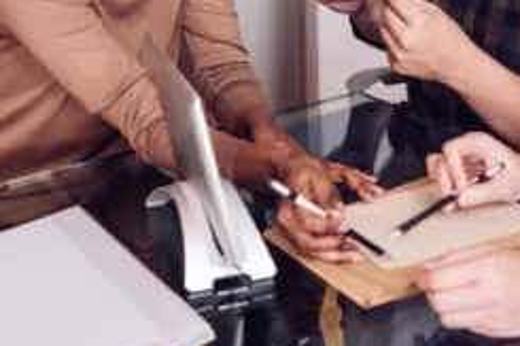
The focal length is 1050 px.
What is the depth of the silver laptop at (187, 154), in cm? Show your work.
Endpoints: (161, 48), (229, 263)
Physical size ≈ 23.5 cm
Size in the image = √((229 - 161)² + (263 - 48)²) = 225 px
Depth = focal length · physical size / size in the image = 1050 · 23.5 / 225 = 109.7 cm
